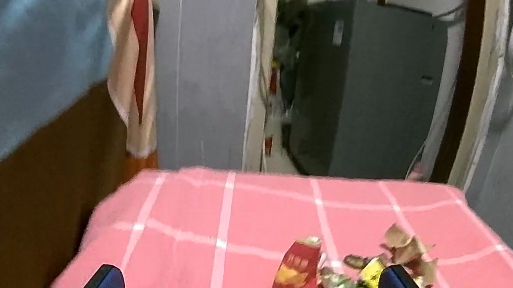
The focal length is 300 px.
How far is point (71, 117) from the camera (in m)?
0.230
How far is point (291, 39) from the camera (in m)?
1.468
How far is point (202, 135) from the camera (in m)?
0.689
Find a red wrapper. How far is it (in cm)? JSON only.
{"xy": [297, 268], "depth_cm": 21.6}
